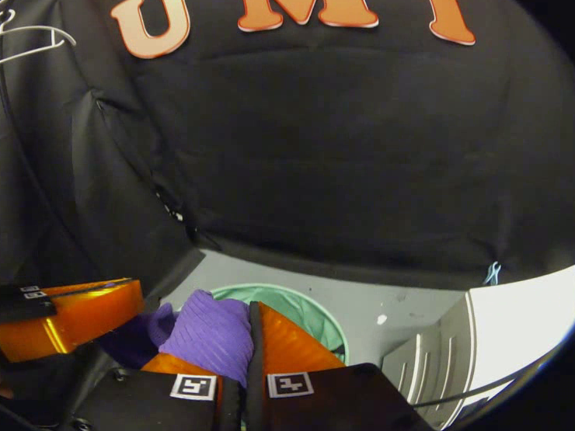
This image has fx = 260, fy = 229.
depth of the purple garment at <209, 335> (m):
0.097
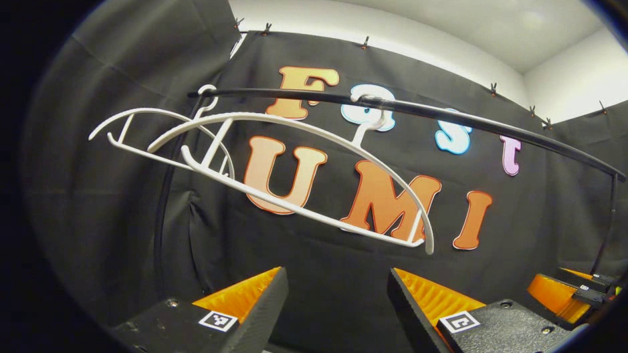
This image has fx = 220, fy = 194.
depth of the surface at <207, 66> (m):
0.756
